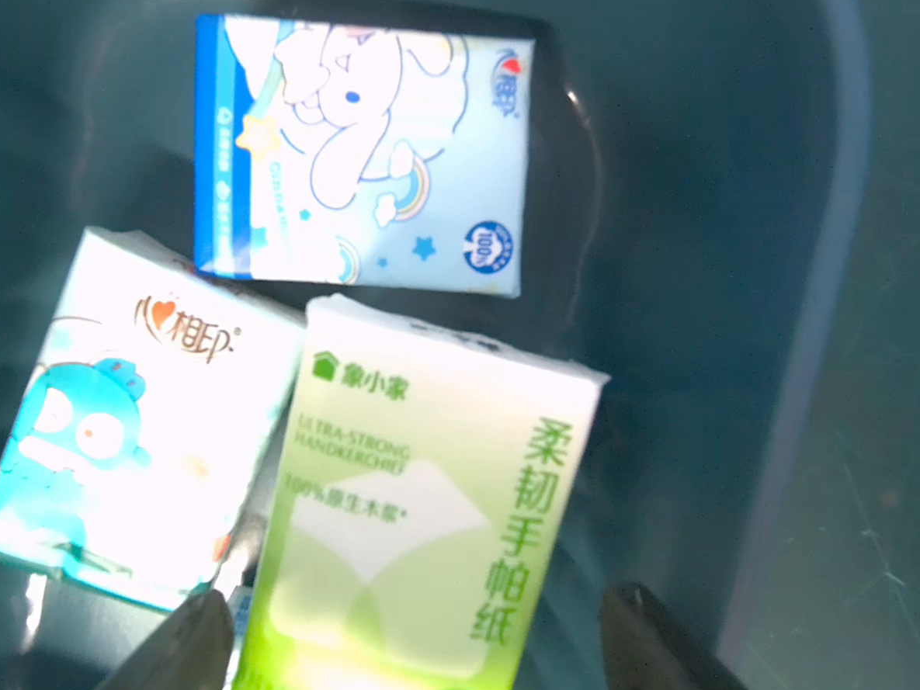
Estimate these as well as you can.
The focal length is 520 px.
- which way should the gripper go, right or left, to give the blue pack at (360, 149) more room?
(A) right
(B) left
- (A) right
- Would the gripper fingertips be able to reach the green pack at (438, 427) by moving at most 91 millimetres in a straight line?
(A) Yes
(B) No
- (A) Yes
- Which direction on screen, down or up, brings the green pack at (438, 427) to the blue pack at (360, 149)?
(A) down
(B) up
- (B) up
